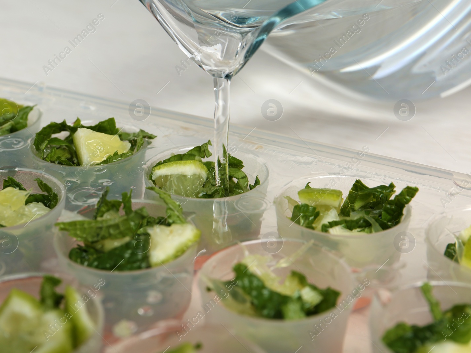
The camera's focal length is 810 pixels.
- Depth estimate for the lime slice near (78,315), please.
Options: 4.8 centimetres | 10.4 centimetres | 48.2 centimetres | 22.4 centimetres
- 22.4 centimetres
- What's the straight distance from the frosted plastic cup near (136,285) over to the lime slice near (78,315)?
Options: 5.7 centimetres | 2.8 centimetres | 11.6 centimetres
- 2.8 centimetres
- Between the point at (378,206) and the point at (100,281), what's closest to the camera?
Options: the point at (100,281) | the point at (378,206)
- the point at (100,281)
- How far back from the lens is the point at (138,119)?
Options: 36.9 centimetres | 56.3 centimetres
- 36.9 centimetres
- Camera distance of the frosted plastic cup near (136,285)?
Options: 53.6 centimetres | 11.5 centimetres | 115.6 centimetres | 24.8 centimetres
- 24.8 centimetres
